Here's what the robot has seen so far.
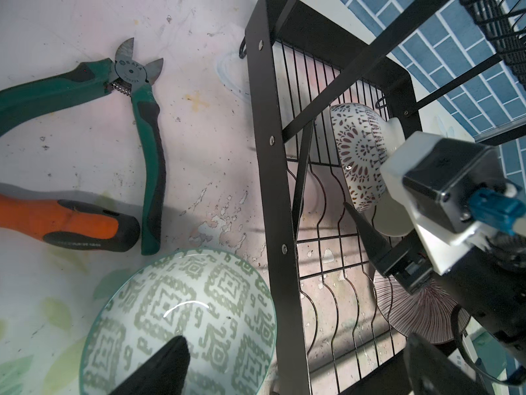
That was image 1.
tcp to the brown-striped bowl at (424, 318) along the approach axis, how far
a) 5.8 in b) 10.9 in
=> a
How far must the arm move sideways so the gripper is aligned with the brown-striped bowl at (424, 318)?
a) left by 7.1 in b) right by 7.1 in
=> b
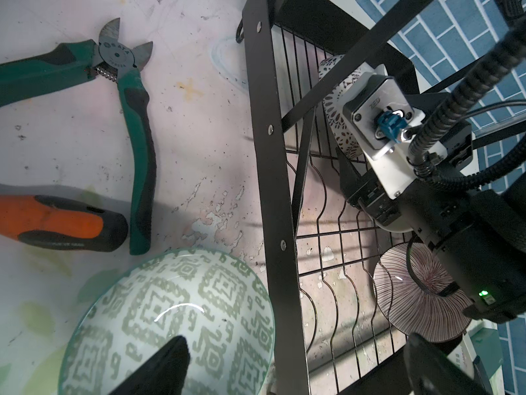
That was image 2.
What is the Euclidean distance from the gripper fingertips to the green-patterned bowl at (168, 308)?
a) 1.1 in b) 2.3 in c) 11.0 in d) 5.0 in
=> d
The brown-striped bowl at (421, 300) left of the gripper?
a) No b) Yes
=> a
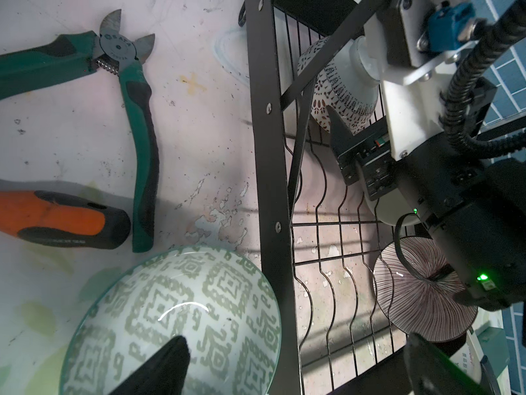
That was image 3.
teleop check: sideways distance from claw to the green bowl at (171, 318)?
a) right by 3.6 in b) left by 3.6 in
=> b
